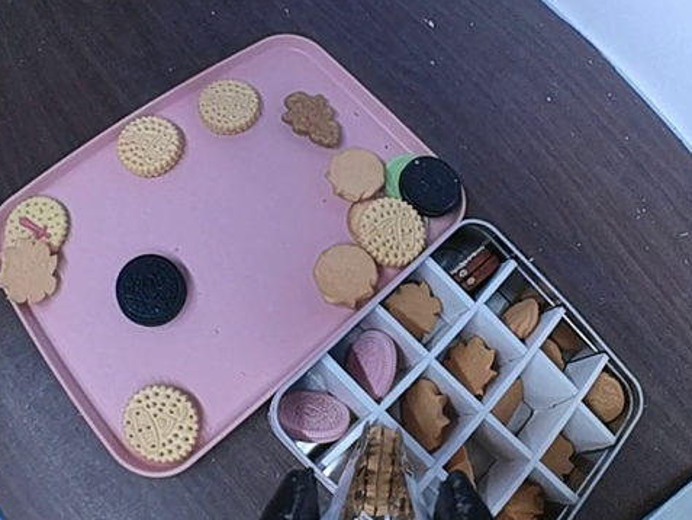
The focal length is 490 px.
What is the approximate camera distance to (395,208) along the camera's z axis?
1.099 feet

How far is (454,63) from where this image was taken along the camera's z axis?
1.399 ft

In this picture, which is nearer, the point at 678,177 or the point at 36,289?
the point at 36,289

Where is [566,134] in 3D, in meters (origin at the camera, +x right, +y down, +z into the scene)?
(0.209, -0.117, 0.424)

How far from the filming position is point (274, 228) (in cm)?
33.4

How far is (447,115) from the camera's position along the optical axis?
401 mm

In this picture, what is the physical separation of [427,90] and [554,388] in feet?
0.872

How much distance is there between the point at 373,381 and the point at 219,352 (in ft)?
0.325

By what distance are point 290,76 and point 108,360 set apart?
0.257 meters

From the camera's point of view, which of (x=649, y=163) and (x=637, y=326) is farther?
(x=649, y=163)

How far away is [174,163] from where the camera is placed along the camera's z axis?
13.19 inches

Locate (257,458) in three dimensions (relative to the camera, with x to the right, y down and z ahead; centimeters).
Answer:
(-5.5, 12.2, 28.3)

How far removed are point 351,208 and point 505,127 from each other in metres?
0.173

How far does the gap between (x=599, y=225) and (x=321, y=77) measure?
273 mm

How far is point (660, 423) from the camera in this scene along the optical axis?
33.8cm

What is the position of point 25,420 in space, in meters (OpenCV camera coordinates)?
(-0.206, 0.106, 0.260)

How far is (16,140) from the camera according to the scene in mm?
321

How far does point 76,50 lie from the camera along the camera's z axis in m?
0.358

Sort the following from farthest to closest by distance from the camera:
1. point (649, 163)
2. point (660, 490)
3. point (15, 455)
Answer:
point (649, 163) > point (660, 490) > point (15, 455)

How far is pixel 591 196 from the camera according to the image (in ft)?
1.321

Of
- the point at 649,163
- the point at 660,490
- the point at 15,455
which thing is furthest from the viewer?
the point at 649,163

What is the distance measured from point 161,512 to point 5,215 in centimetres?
22.6

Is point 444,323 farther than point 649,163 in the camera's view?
No
